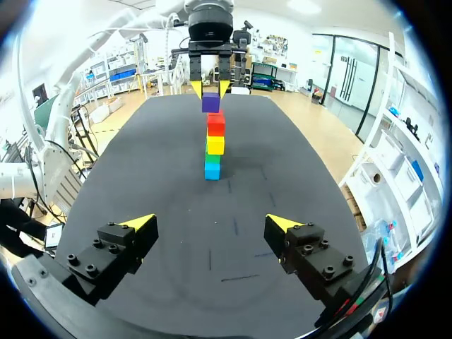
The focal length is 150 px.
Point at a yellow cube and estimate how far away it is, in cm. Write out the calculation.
Location: (215, 143)
Edges: (215, 136), (215, 154)
Apparent span = 154 - 136 = 18 px
Real span: about 3.2 cm
Distance = focal length * real span / apparent span = 150 * 3.2 / 18 = 26.7 cm
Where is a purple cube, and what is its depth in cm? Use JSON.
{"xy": [210, 99], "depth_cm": 23.9}
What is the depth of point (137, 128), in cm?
46.9
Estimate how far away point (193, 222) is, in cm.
24.2
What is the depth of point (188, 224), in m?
0.24
